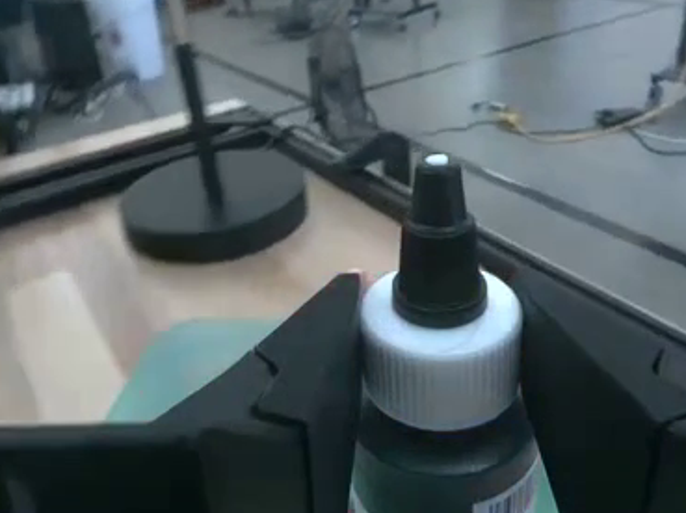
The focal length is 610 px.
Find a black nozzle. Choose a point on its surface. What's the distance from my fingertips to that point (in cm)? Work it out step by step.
Where the fingertips would meet: pixel (437, 295), depth ≈ 10.9 cm
Black nozzle: pixel (437, 283), depth ≈ 9.0 cm
Ahead = object depth - fingertip depth = 9.0 - 10.9 = -1.9 cm
Right of the fingertips ≈ -0.2 cm
Down from the fingertips ≈ -0.5 cm
Distance = √(ahead² + right² + down²) = √((-1.9)² + (-0.2)² + (-0.5)²) = 2.0 cm
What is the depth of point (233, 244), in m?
0.44
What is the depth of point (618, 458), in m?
0.07
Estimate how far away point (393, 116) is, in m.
3.10
